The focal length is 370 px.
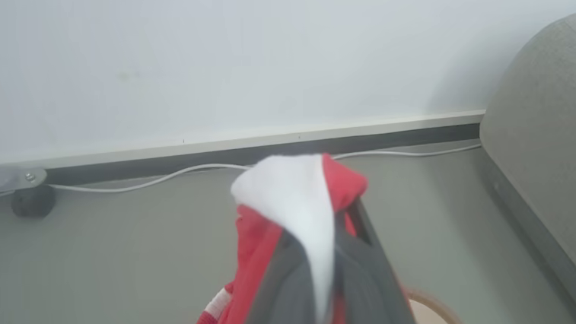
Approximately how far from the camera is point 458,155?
2.517 ft

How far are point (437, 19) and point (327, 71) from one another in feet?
0.670

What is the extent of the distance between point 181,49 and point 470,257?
569 mm

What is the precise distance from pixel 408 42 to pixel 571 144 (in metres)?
0.311

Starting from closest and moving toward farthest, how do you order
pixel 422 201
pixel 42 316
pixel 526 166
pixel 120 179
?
pixel 526 166 → pixel 42 316 → pixel 422 201 → pixel 120 179

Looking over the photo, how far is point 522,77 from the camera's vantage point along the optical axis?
505 millimetres

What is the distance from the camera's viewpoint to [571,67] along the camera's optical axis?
1.381ft

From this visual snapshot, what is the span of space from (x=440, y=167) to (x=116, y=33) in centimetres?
62.2

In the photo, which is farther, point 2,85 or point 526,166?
point 2,85

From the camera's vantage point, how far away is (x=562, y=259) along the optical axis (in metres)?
0.460

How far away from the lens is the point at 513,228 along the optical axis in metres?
0.620

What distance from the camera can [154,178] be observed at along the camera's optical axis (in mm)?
753

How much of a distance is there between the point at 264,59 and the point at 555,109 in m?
0.435

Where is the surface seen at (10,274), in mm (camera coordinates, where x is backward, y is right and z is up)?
(-617, -429, -176)

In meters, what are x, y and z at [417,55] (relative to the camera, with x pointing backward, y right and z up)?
(-0.646, 0.234, 0.194)

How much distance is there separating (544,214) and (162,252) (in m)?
0.582

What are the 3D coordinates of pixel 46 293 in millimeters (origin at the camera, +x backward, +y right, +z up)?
(-589, -358, -197)

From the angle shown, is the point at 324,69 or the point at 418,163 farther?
the point at 418,163

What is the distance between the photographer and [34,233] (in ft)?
2.210

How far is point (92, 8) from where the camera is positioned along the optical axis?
53.8 cm

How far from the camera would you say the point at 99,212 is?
2.292ft

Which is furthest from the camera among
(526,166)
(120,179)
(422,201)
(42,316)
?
(120,179)
